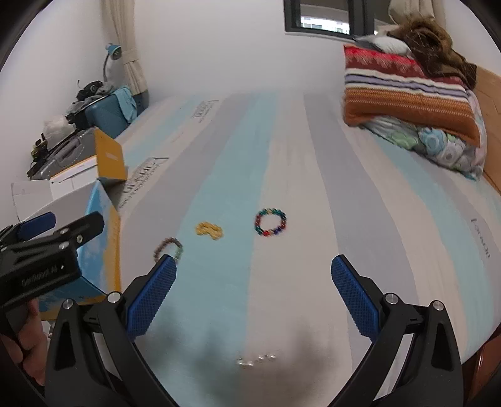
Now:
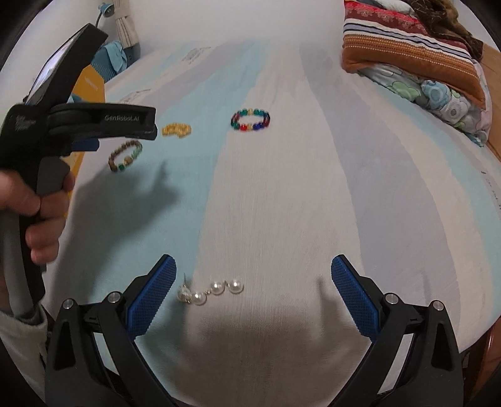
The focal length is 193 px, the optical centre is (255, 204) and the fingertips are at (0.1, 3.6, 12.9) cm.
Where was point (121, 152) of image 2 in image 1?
[163, 250]
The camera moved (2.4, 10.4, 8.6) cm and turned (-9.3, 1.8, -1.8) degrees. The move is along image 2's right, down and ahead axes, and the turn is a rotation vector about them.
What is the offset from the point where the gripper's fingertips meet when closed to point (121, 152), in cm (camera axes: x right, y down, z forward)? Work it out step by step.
Same point in image 1: (163, 250)
Lens distortion: too large to triangulate
Estimated depth: about 23.7 cm
Right of the camera: about -20.6 cm
Down from the camera: about -7.9 cm
From the fingertips = (right, down, depth) - fingertips = (-20.6, -7.9, 23.7) - (0.1, 3.6, 12.9) = (-20.7, -11.5, 10.8) cm
Between the fingers? no
